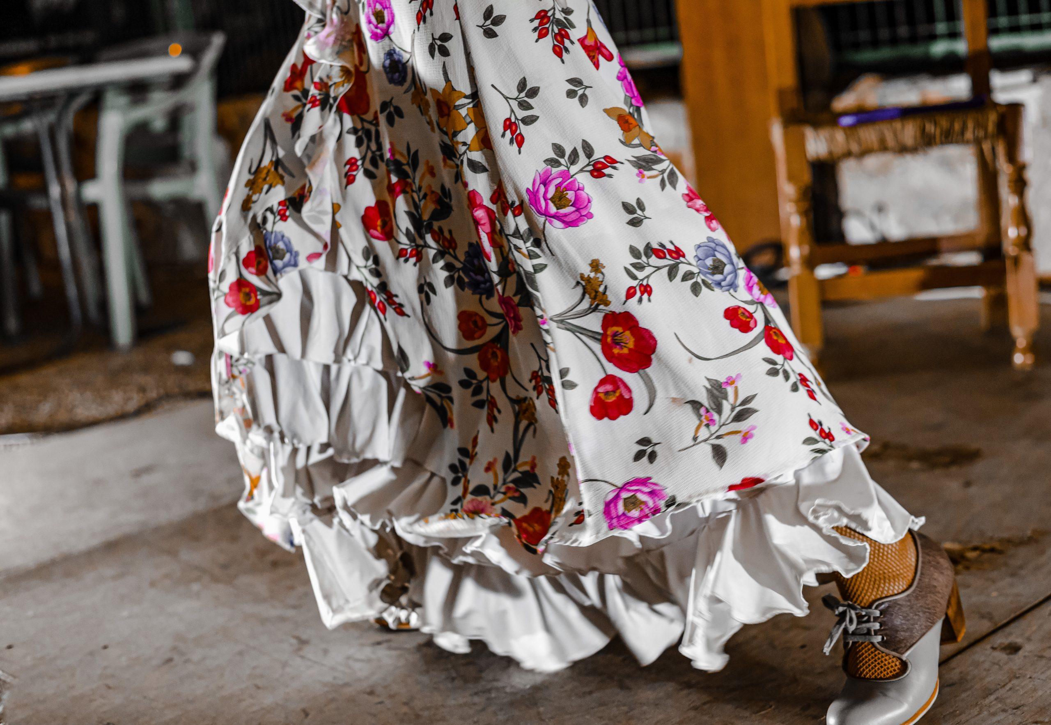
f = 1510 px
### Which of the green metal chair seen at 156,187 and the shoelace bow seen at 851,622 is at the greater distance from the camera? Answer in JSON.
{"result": "green metal chair"}

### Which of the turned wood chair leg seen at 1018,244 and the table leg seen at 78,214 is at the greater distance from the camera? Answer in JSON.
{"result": "table leg"}

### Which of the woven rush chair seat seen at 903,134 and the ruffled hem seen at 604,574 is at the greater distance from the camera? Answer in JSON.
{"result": "woven rush chair seat"}

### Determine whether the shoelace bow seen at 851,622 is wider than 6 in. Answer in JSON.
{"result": false}

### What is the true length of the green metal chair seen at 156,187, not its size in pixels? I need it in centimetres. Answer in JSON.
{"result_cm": 79.5}

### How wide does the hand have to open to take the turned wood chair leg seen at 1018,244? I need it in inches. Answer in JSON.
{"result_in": 1.8}

